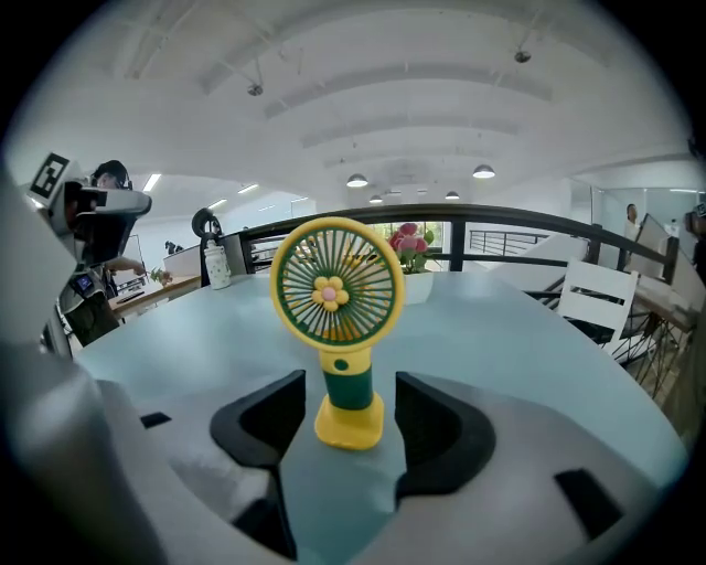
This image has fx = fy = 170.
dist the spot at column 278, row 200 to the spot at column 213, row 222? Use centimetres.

528.8

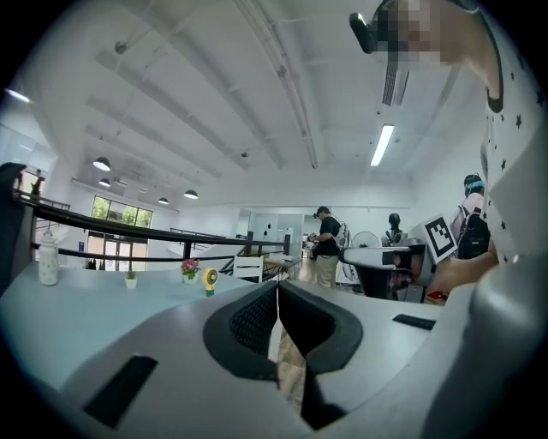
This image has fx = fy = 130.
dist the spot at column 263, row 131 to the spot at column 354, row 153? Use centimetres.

248.3

